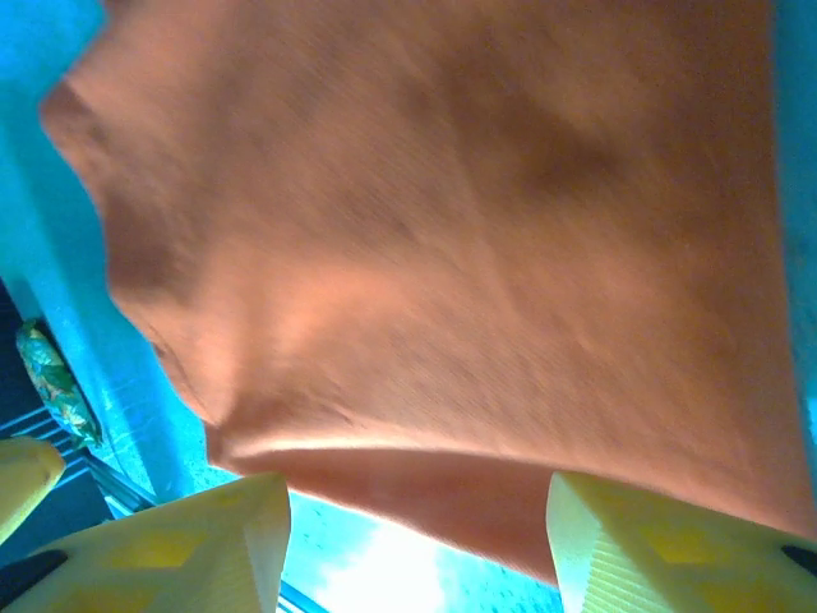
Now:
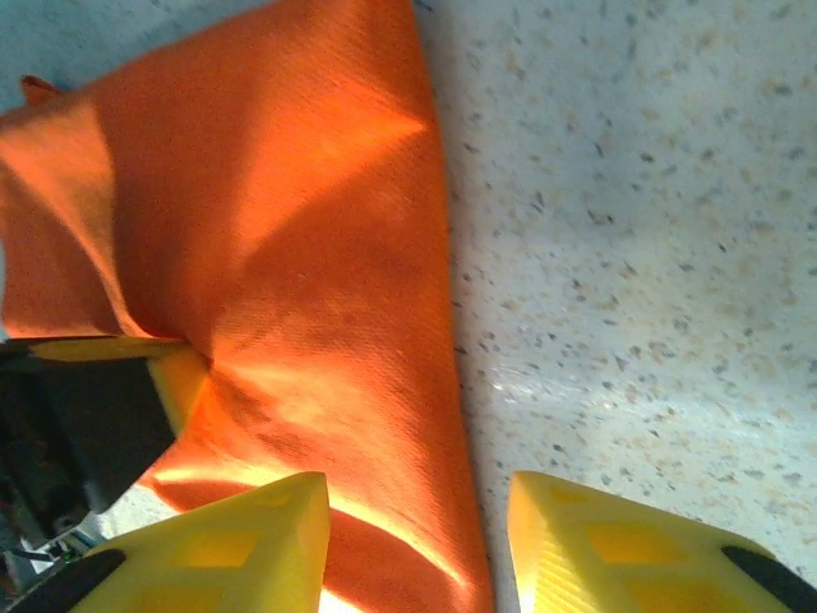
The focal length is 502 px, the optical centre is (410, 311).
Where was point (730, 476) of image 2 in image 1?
out of view
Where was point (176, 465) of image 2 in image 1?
[250, 439]
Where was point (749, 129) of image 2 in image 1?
out of view
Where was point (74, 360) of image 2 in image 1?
moved
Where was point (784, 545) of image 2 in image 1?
out of view
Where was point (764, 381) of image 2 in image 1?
out of view
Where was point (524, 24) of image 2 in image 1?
out of view
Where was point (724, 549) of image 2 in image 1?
on the gripper
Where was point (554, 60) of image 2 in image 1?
out of view
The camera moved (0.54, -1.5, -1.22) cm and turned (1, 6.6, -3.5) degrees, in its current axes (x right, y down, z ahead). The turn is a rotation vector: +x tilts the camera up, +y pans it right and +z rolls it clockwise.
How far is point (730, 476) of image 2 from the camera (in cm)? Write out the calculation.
Same point in image 1: out of view, so can't triangulate
Estimated depth ≈ 11.3 cm
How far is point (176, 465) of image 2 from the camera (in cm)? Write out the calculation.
Same point in image 1: (250, 439)
Lens distortion: small
Corrected for the turn = (250, 439) rotated by (-1, -6.6, 3.5) degrees = (174, 442)
Disparity in y = 442 − 465 = -23 px
Pixels from centre = 442 − 311 = 131 px
Depth = (focal length × move down − pixels from centre × move ahead) ÷ disparity = (502 × (-1.5) − 131 × (-1.22)) ÷ (-23) = (-753 − (-159.82)) ÷ (-23) = -593.18 ÷ (-23) = 25.8 cm
